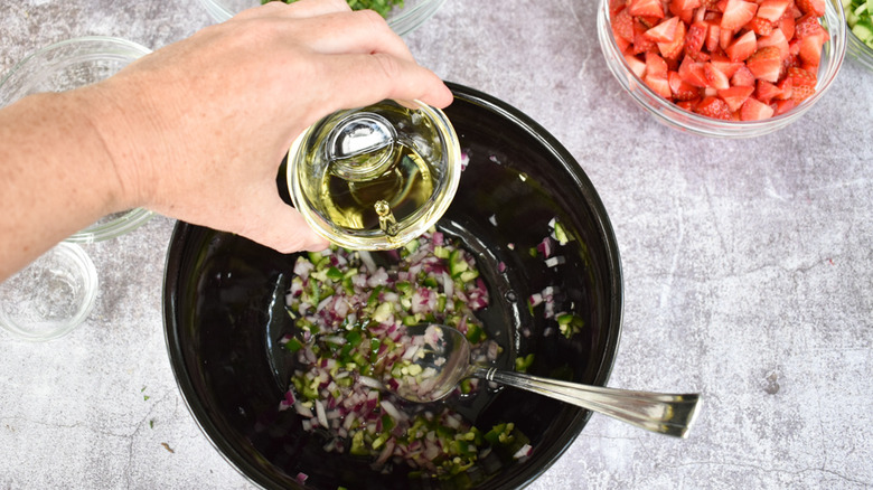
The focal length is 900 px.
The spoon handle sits 522 mm from the camera.
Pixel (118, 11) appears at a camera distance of 745 mm.
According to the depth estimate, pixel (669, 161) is 732 mm from the camera.
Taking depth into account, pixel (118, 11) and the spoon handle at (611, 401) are 513 mm apart.
